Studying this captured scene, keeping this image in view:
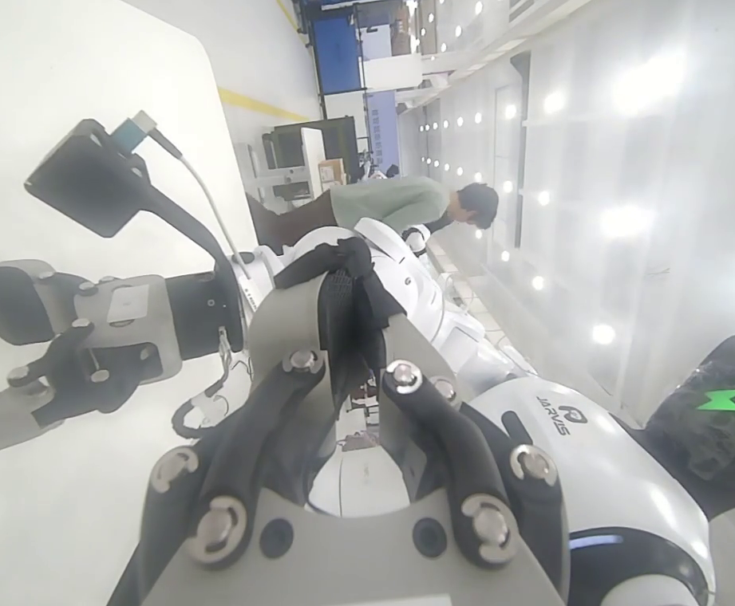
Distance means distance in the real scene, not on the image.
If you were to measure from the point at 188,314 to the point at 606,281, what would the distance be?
5683mm

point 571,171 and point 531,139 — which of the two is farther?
point 531,139

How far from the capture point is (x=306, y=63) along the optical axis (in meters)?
5.141

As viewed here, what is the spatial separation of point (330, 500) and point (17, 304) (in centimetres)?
43.2

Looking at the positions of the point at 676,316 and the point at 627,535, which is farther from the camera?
the point at 676,316

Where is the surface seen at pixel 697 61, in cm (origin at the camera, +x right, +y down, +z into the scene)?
(337.3, -247.8, 355.3)

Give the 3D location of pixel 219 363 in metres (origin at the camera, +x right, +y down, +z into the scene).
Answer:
(-0.270, 0.107, 0.648)

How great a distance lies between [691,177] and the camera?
377.1 centimetres

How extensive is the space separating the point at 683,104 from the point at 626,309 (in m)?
2.381

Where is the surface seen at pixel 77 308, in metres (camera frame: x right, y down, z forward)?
(-0.171, 0.003, 0.208)

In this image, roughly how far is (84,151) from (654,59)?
569.7 cm

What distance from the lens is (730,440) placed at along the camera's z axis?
475 millimetres

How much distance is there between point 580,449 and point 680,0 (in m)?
5.504

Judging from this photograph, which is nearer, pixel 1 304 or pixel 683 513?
pixel 1 304

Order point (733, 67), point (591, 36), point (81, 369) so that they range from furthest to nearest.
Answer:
point (591, 36) > point (733, 67) > point (81, 369)

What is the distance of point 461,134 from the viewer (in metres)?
6.409

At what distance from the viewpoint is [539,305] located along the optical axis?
597.5 cm

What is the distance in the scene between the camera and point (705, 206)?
370.7 cm

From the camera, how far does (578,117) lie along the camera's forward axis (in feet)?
15.854

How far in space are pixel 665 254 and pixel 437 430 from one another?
531.0 centimetres

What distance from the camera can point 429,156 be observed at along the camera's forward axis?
21.623 feet

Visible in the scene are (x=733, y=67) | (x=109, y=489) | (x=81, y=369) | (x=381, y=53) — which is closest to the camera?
(x=81, y=369)

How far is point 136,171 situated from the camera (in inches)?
6.61
